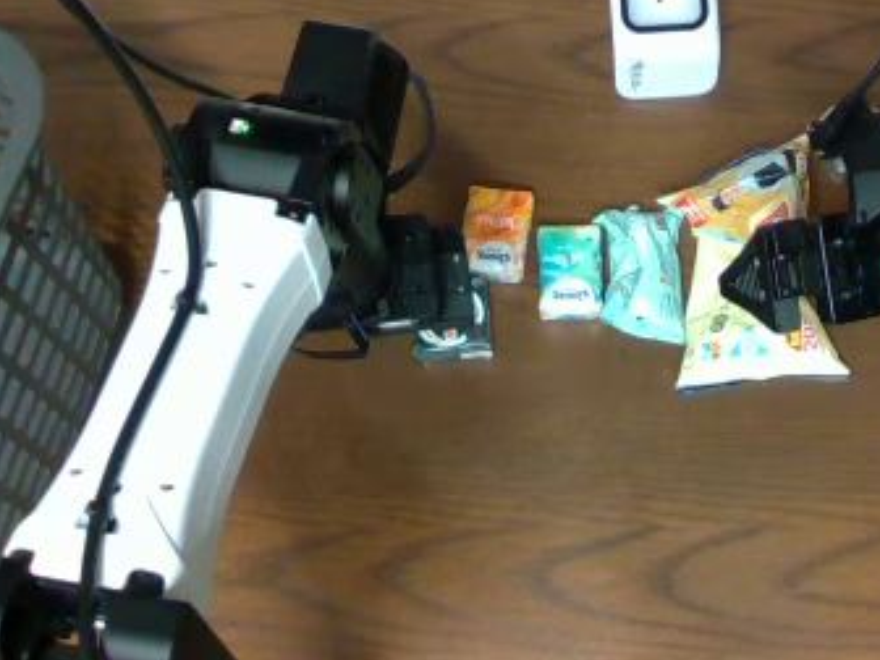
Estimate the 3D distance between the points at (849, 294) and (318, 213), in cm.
33.1
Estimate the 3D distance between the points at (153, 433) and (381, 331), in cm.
26.6
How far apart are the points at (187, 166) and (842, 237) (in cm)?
37.4
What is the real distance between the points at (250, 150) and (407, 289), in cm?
19.0
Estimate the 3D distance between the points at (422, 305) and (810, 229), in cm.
23.3
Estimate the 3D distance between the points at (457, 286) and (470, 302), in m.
0.01
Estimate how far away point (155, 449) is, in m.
0.45
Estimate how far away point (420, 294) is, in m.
0.70
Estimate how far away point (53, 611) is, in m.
0.45
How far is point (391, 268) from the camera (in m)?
0.69
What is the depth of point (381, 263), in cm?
65.8
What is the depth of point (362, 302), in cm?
67.5
